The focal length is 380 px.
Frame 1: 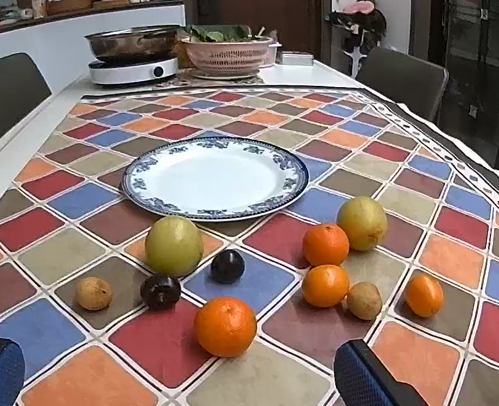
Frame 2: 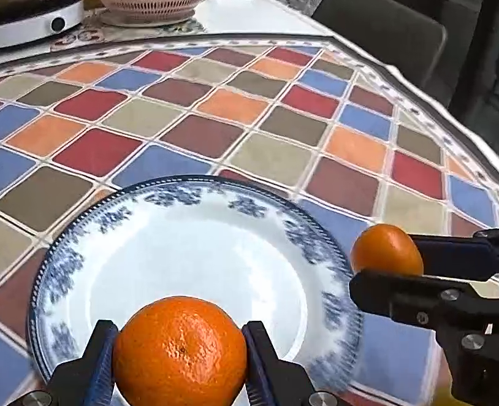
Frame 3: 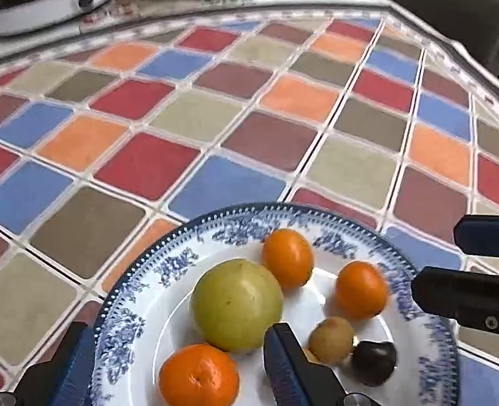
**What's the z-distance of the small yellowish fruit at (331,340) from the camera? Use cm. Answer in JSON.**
{"value_cm": 18.8}

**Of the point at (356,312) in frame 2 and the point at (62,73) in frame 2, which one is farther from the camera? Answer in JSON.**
{"value": "point at (62,73) in frame 2"}

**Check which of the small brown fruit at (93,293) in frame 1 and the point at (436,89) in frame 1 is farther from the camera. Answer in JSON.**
{"value": "point at (436,89) in frame 1"}

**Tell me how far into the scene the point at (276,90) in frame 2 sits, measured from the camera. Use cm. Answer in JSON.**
{"value_cm": 48.7}

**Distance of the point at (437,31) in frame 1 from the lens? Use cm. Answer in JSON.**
{"value_cm": 177.6}

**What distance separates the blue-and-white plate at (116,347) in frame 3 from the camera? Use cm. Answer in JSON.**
{"value_cm": 18.9}

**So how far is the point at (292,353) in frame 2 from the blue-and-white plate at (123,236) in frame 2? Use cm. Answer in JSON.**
{"value_cm": 14.5}

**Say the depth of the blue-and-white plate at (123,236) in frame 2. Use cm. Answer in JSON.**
{"value_cm": 26.3}

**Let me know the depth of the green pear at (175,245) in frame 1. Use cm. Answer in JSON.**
{"value_cm": 28.5}

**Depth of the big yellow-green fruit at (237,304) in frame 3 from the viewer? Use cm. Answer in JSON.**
{"value_cm": 17.9}

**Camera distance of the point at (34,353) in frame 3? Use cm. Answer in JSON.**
{"value_cm": 18.9}

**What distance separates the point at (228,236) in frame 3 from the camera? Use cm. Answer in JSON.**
{"value_cm": 24.4}

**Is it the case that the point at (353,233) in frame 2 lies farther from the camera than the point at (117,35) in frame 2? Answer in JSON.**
{"value": false}

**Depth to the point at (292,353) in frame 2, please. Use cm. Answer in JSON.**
{"value_cm": 21.8}

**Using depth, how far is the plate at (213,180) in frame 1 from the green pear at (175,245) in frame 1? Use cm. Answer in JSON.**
{"value_cm": 17.3}

